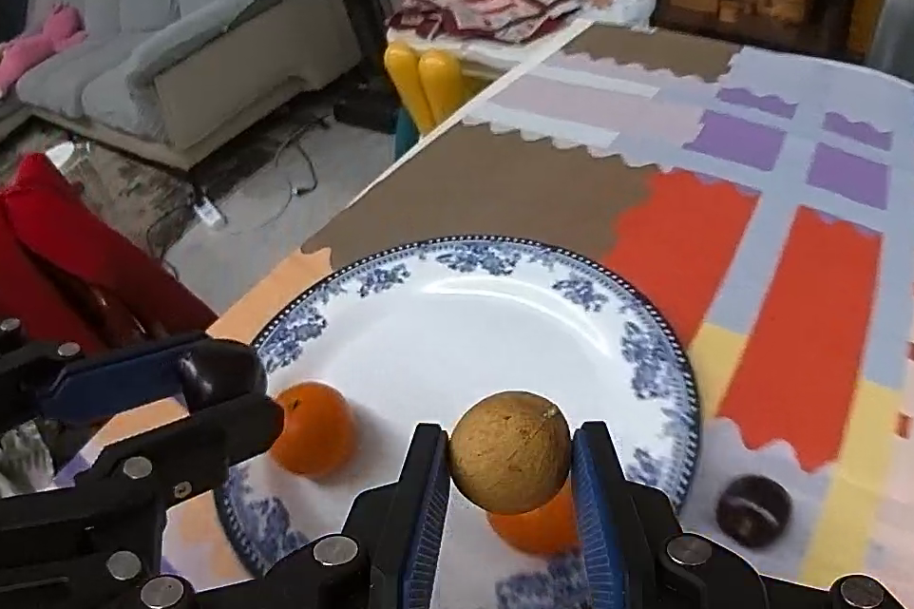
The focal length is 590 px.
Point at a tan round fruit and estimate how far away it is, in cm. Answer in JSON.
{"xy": [508, 449], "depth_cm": 10.8}
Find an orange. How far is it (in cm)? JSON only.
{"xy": [313, 445], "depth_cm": 22.3}
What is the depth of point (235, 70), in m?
1.621
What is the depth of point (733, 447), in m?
0.234
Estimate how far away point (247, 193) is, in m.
1.774
